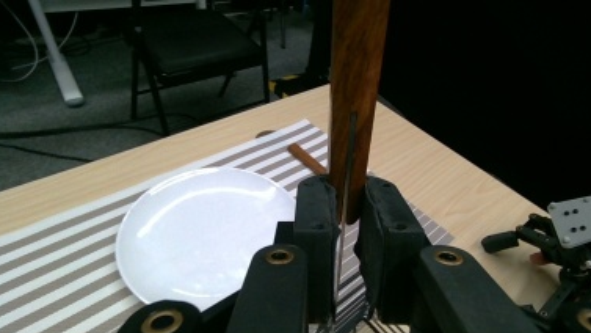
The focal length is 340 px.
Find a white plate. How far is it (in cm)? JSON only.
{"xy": [199, 222], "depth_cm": 39.1}
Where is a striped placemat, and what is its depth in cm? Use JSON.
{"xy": [61, 302], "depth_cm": 31.4}
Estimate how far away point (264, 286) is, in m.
0.062
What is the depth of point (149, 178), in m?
0.434
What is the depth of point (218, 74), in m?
1.148
